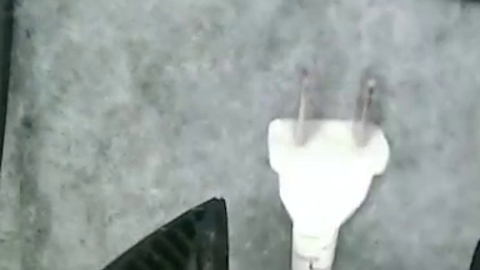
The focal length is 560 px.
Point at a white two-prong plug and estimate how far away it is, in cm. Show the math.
Pixel: (325, 159)
Endpoints: (280, 185), (386, 163)
Size in the image = sqrt((386 - 280)^2 + (185 - 163)^2) = 108 px
Real size: about 2.5 cm
Distance = focal length * real size / size in the image = 560 * 2.5 / 108 = 13.0 cm
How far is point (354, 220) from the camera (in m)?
0.14
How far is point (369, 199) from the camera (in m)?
0.13
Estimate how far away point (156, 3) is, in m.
0.12
